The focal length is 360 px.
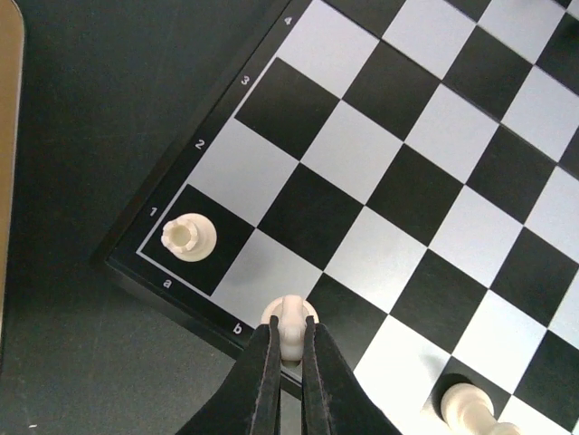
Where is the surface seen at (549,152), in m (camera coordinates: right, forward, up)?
(0.113, 0.154, 0.029)

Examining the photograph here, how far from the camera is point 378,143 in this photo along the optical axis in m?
0.146

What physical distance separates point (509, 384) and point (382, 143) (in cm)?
11.3

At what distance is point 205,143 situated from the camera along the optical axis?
139mm

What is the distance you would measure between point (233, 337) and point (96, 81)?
0.123m

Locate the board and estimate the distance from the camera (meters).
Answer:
(177, 178), 0.137 meters

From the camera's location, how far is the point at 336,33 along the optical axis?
0.148 metres

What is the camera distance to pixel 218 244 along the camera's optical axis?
137 mm

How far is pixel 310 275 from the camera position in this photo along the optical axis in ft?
0.458

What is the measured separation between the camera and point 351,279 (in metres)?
0.141

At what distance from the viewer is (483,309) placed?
0.146 metres

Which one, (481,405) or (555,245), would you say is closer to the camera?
(481,405)

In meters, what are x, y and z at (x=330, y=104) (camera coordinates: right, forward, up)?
(0.016, 0.145, 0.047)

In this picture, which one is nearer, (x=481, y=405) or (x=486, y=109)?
(x=481, y=405)

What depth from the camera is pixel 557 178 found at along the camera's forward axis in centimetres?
15.4

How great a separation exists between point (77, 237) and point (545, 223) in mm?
199

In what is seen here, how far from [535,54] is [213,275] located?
0.169 meters
